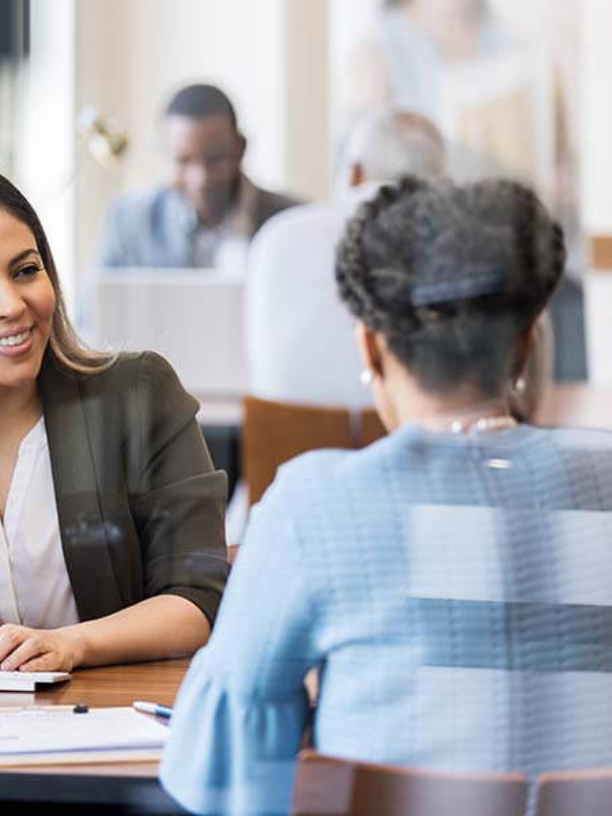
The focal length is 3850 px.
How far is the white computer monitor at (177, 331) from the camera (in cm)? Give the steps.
Edges: (94, 334), (245, 334)
Real span ≈ 18.8 cm
Span in the image = 245 − 94 = 151 px
Depth = focal length × real span ÷ span in the image = 3850 × 18.8 ÷ 151 = 479.3 cm
